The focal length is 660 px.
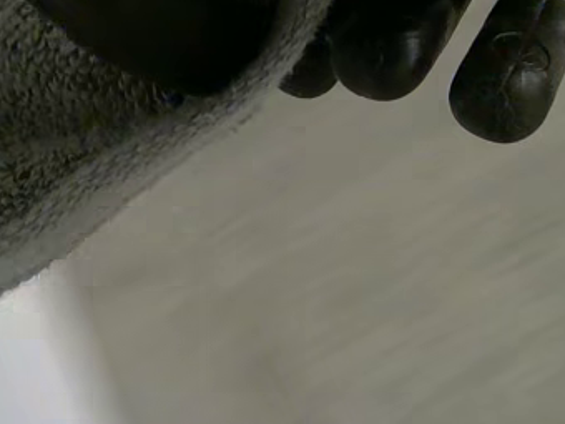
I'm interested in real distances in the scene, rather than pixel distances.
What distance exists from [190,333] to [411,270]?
0.194 metres

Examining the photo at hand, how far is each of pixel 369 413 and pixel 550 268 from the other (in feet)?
0.592

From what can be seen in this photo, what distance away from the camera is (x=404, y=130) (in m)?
0.532

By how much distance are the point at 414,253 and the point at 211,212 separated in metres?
0.175

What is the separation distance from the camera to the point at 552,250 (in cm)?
50.1

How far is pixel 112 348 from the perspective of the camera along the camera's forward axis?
586 mm

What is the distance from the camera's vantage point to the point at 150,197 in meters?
0.583

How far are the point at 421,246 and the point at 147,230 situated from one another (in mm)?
237

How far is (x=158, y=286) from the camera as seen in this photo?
1.895 ft

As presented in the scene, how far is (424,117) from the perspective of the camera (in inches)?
20.80

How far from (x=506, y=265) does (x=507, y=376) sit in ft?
0.275

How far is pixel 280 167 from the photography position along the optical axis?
55.6 centimetres

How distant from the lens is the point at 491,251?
0.513 m

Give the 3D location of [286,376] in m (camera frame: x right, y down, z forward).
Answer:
(0.004, 0.133, 0.548)

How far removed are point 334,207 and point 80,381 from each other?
27.0 cm

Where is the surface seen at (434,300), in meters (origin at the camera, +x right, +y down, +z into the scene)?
(0.120, 0.069, 0.522)

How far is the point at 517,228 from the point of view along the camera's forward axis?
508 millimetres

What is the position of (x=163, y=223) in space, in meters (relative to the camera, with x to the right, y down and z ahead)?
(-0.103, 0.009, 0.579)
